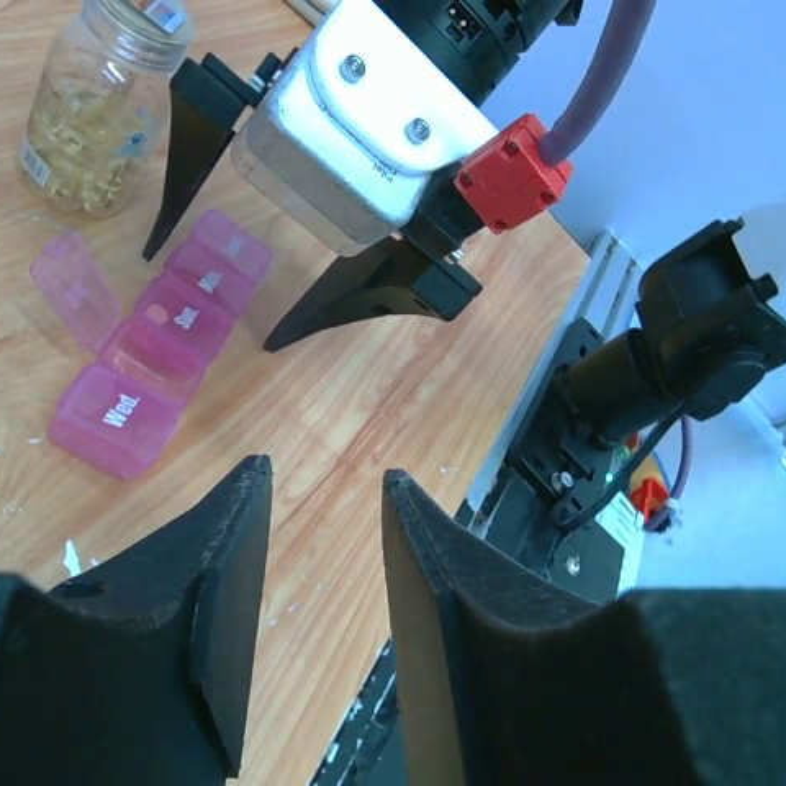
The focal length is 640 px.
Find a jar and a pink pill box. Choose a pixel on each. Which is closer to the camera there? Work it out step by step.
Jar: at (97, 121), depth ≈ 25.2 cm
Pink pill box: at (118, 413), depth ≈ 22.8 cm
Depths: 22.8 < 25.2
Answer: pink pill box
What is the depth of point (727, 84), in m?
0.573
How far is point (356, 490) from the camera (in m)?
0.310
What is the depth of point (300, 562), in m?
0.273
